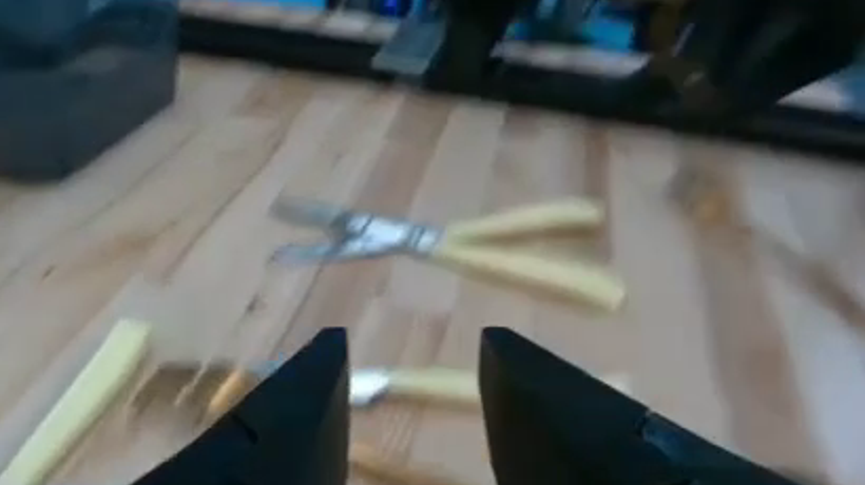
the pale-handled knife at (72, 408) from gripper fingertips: 242 mm
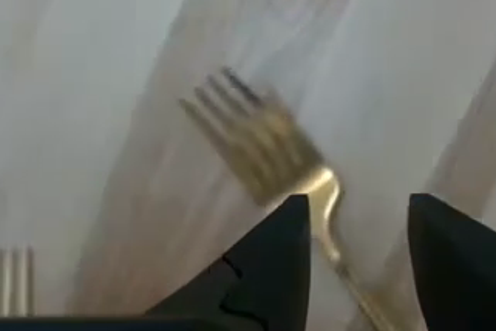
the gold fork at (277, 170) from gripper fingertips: 47 mm
